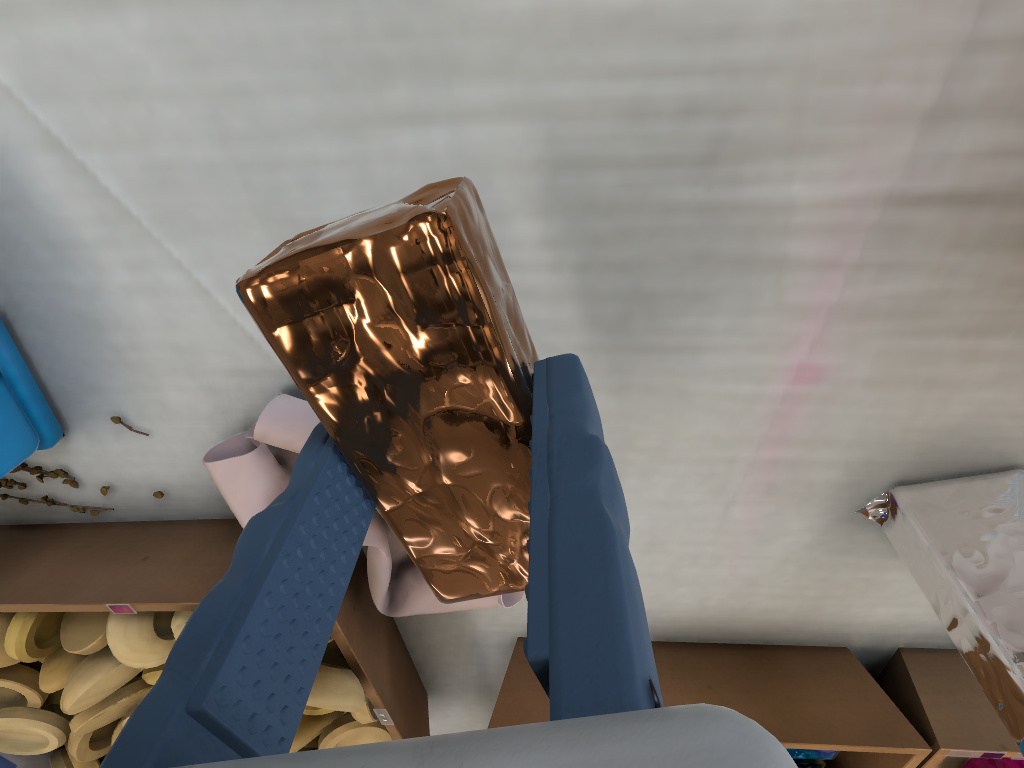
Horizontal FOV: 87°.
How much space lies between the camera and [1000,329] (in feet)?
0.686

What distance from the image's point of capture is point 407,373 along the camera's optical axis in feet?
0.371

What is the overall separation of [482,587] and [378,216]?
0.102 metres

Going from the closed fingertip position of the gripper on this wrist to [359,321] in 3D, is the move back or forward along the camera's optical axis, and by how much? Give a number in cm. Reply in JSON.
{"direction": "back", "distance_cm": 3.0}

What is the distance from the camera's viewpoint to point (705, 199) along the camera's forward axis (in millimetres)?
187

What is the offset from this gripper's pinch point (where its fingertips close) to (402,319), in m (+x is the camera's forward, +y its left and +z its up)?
(-0.029, 0.030, 0.016)

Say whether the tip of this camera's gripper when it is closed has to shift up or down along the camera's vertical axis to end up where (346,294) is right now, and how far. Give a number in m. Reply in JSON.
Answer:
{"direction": "up", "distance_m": 0.021}

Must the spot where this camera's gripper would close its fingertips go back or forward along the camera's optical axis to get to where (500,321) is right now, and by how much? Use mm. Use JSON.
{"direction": "back", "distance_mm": 27}

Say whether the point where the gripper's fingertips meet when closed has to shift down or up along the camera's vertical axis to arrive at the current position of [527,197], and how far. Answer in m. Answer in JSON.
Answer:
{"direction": "up", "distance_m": 0.069}

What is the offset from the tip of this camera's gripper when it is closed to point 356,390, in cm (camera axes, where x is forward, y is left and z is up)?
(-2.0, 4.2, 0.2)

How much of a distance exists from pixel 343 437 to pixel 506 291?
0.051 m

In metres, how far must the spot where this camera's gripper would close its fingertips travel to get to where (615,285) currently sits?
0.089

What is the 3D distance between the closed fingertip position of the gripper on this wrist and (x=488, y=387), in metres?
0.025

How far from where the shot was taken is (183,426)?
0.880 feet

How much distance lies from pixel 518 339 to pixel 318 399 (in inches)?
1.84

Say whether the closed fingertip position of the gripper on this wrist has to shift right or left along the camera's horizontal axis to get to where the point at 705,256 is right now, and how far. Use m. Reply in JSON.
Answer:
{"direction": "right", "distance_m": 0.064}

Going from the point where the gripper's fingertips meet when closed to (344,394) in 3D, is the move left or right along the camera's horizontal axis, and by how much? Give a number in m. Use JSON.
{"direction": "left", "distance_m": 0.045}

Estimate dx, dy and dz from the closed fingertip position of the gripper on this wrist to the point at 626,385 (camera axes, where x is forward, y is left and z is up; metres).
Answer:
(0.100, -0.042, 0.003)

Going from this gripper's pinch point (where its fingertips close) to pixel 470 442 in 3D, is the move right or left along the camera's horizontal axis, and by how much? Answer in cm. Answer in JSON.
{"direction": "left", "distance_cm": 1.8}

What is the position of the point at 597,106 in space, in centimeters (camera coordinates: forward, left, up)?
(17.2, -2.7, 8.9)
